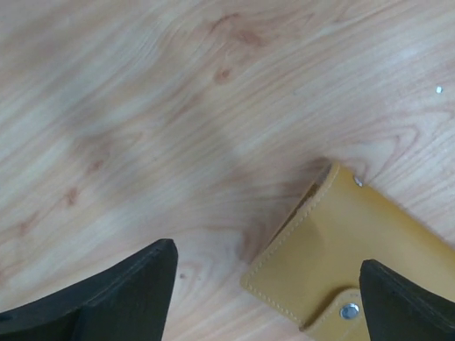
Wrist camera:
**Drag the card holder at (x=345, y=227) horizontally toward the nearest side edge of the frame. Which of its sides is at the back, right or left?
(a) right
(b) left**
(b) left

**If I widen the canvas only on the side where the silver snap at (x=351, y=310) lies relative to the gripper, do I extend the right or left edge?
(a) left
(b) right**
(b) right

